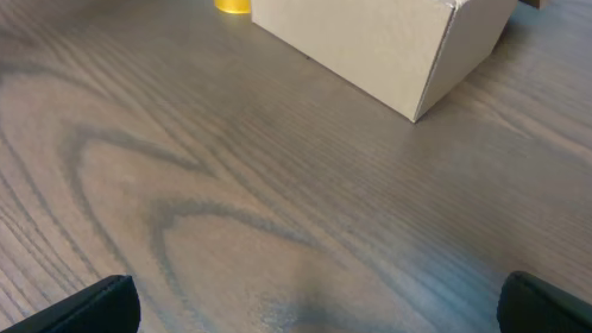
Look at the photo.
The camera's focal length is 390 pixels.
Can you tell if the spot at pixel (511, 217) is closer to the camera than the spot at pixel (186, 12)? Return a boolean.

True

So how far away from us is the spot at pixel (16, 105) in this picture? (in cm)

Around 29.9 cm.

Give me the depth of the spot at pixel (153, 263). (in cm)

Around 22.5 cm.

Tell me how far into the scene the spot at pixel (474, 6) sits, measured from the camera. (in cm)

Around 24.4 cm.

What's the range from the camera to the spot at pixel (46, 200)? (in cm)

Around 24.9 cm.

